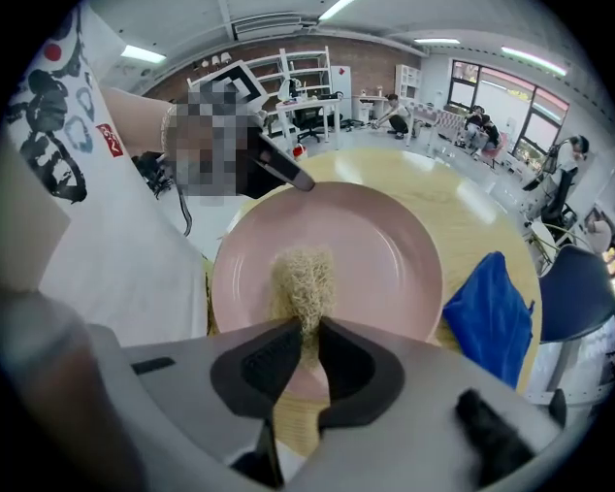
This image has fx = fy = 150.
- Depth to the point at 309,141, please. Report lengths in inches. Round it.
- Measured from the camera, the point at 309,141 is 98 in away.
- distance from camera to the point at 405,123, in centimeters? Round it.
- From the lens, the point at 405,123 is about 201 cm away.
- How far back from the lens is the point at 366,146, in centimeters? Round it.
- In camera coordinates, the point at 366,146 has a depth of 219 cm.
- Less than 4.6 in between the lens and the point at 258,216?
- no
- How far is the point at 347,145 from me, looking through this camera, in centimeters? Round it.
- In camera coordinates, the point at 347,145 has a depth of 228 cm.
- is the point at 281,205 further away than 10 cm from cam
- yes
